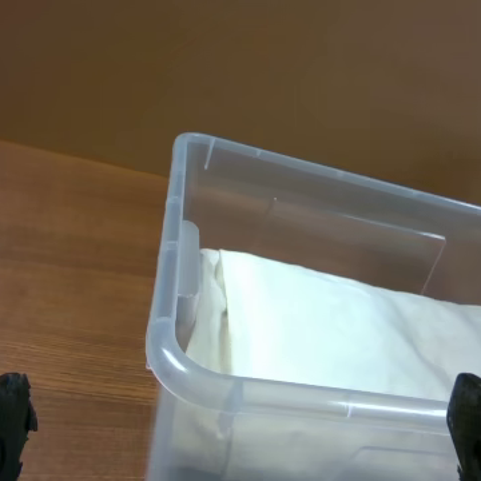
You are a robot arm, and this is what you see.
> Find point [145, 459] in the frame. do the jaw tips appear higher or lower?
Higher
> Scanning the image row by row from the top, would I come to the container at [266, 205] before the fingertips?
Yes
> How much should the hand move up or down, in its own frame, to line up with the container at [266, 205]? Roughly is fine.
Down: 75 millimetres
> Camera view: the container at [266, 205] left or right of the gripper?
Right
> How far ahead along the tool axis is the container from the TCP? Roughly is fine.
~306 millimetres
